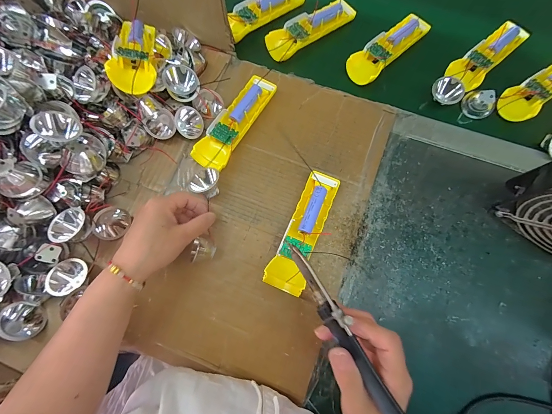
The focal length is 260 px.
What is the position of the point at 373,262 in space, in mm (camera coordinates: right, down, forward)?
(129, 74, 345)

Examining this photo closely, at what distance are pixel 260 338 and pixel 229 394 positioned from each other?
0.256 feet

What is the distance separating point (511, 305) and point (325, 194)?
0.866ft

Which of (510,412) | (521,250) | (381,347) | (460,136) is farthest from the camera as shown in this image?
(460,136)

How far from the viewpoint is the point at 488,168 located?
0.353m

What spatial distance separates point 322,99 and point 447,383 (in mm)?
399

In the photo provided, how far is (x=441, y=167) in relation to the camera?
0.365 metres

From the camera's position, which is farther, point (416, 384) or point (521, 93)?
point (521, 93)

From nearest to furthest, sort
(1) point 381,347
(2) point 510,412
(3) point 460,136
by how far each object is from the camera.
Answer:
(1) point 381,347, (2) point 510,412, (3) point 460,136

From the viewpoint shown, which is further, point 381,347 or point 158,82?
point 158,82

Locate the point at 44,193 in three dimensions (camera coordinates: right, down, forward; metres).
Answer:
(-0.266, -0.015, 0.299)

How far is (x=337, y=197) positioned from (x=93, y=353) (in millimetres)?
317

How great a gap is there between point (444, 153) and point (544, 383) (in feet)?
0.969

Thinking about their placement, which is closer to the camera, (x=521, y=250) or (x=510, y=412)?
(x=510, y=412)

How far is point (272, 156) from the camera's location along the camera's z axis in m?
0.376

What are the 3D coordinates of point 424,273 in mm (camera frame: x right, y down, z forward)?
(193, 87, 338)

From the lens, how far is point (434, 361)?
0.314 m

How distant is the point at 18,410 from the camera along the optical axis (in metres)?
0.219

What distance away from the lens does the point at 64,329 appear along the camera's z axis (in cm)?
23.8

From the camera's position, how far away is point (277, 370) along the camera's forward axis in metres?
0.308

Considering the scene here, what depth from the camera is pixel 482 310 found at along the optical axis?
1.056 ft

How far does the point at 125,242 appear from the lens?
0.270 meters

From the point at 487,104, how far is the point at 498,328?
293 millimetres
